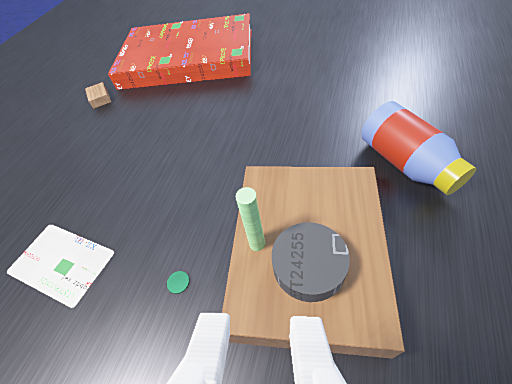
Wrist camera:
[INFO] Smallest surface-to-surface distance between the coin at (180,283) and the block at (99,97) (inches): 11.3
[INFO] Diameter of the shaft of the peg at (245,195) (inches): 0.5
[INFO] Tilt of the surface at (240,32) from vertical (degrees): 90
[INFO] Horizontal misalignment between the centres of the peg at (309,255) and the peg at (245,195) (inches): 1.6
